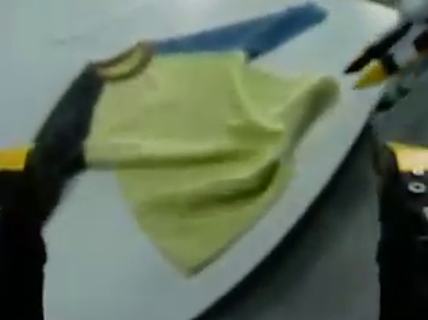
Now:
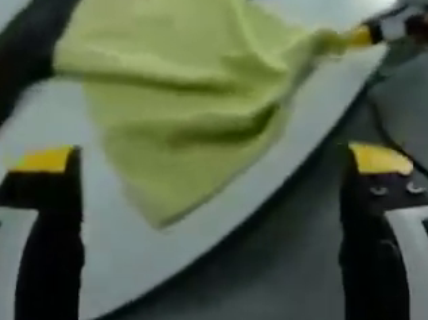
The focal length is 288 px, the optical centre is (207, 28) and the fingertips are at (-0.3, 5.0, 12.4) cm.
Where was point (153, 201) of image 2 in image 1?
[181, 256]
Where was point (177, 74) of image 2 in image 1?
[189, 150]
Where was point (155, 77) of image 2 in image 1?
[172, 156]
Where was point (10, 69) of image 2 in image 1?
[49, 168]
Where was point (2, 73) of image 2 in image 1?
[43, 173]
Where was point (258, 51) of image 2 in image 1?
[256, 117]
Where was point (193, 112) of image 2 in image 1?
[206, 181]
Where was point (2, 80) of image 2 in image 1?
[44, 177]
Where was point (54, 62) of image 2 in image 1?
[86, 157]
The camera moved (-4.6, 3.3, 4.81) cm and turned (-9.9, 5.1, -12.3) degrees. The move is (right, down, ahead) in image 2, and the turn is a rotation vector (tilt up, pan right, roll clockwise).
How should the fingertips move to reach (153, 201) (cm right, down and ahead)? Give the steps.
In image 1: (181, 256)
Lens distortion: too large to triangulate
Depth by eye ≈ 19.4 cm
Right of the camera ≈ -4.3 cm
Down from the camera ≈ 13.6 cm
Offset = (right, down, depth) − fingertips = (-4.3, 13.6, 19.4) − (-0.3, 5.0, 12.4) = (-4.0, 8.6, 7.0) cm
Between the fingers? no
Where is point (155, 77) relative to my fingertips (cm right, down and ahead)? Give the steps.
In image 1: (172, 156)
Lens distortion: too large to triangulate
Depth by eye ≈ 28.8 cm
Right of the camera = (x − centre x) × depth ÷ focal length = (155 − 207) × 28.8 ÷ 288 = -5.2 cm
Down from the camera = (y − centre y) × depth ÷ focal length = (77 − 28) × 28.8 ÷ 288 = 4.9 cm
Offset = (right, down, depth) − fingertips = (-5.2, 4.9, 28.8) − (-0.3, 5.0, 12.4) = (-4.9, -0.1, 16.4) cm
Between the fingers? no
